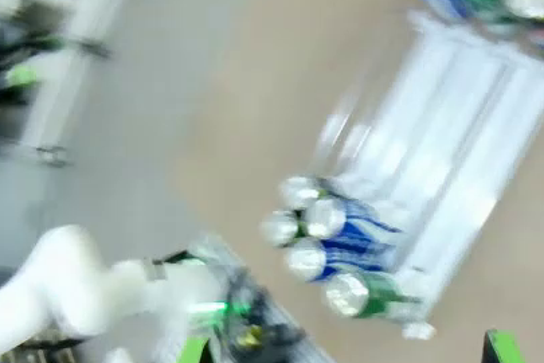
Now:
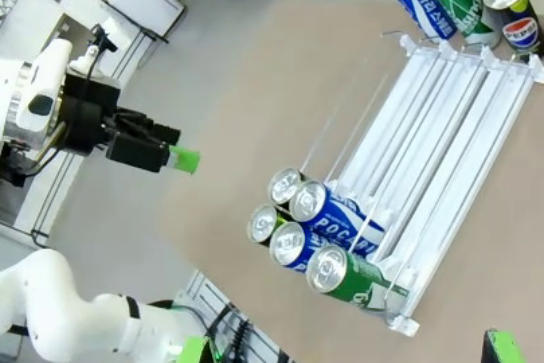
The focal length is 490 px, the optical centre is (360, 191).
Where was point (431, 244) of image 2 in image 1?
[447, 249]
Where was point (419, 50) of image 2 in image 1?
[432, 27]
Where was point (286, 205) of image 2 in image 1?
[304, 211]
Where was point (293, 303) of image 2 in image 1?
[312, 286]
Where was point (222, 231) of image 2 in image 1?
[237, 202]
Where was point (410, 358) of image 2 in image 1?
[424, 355]
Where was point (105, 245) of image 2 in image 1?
[115, 162]
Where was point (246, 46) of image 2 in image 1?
out of view
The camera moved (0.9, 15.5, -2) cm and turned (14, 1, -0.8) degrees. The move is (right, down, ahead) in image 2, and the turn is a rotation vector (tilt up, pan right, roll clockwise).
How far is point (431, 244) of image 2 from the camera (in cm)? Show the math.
In image 1: (447, 249)
Lens distortion: small
Corrected for the turn = (447, 249) rotated by (-14, -1, 0.8) degrees = (442, 378)
Disparity in y = 378 - 244 = 134 px
Pixels from centre = 378 - 191 = 187 px
Depth = (focal length * move down - pixels from centre * move ahead) / disparity = (490 * 15.5 - 187 * (-2)) / 134 = (7595 - (-374)) / 134 = 7969 / 134 = 59.5 cm
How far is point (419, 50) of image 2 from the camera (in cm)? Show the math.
In image 1: (432, 27)
Lens distortion: too large to triangulate
Depth by eye ≈ 73.0 cm
